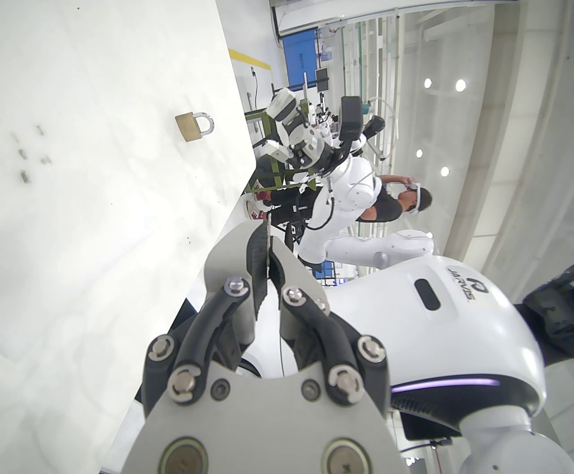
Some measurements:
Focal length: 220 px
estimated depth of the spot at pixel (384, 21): 4.0m.
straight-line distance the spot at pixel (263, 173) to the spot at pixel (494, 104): 3.8m.
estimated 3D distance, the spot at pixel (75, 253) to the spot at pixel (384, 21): 6.4m.
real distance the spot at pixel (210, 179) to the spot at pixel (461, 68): 5.1m.
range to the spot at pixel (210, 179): 0.5m.
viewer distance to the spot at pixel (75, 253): 0.2m.
